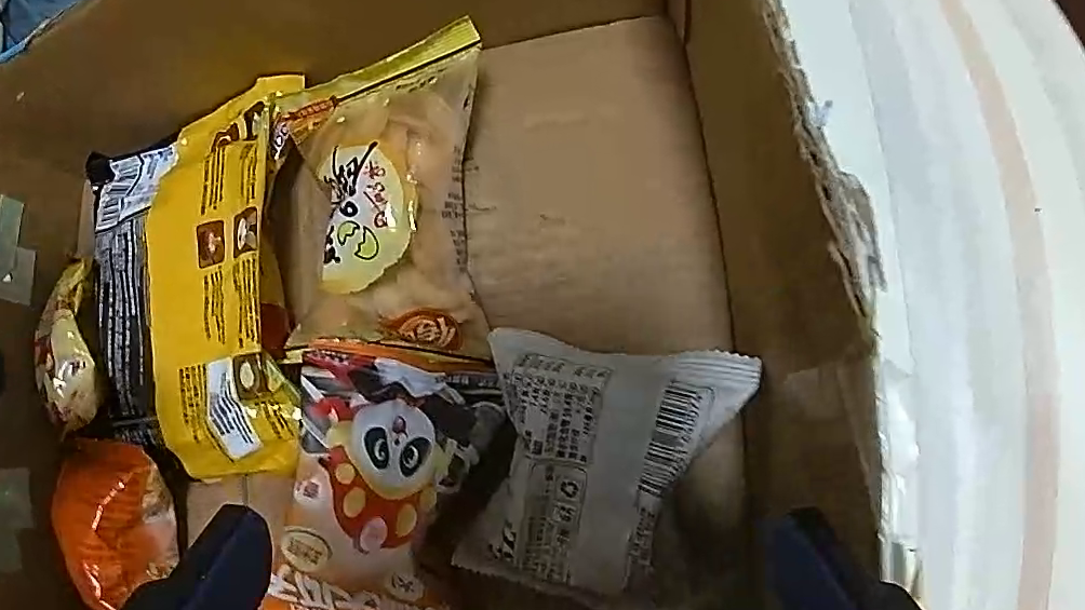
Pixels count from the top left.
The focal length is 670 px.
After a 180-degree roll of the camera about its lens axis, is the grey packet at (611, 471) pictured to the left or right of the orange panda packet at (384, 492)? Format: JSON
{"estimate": "left"}
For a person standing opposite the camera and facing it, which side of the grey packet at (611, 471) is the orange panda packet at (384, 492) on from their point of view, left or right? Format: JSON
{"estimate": "right"}
